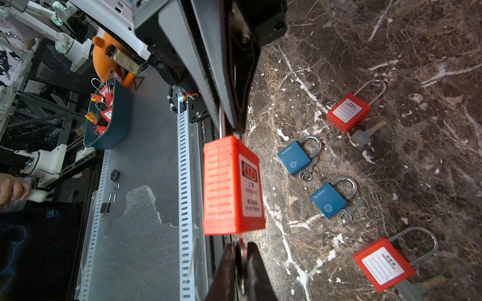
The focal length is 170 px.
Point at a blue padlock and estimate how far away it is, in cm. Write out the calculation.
Pixel: (328, 200)
Endpoints: (318, 208), (353, 180)
Apparent size = √((353 − 318)² + (208 − 180)²) = 45 px
Physical size ≈ 6.2 cm
Distance = focal length × physical size / apparent size = 170 × 6.2 / 45 = 23.4 cm
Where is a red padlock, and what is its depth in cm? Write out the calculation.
Pixel: (350, 110)
Endpoints: (335, 125), (382, 80)
Apparent size = √((382 − 335)² + (125 − 80)²) = 65 px
Physical size ≈ 10.1 cm
Distance = focal length × physical size / apparent size = 170 × 10.1 / 65 = 26.4 cm
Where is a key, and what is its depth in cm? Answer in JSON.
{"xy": [360, 138], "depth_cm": 25.9}
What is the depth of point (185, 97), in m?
0.489
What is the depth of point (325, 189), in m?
0.253
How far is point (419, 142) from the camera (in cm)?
22.8
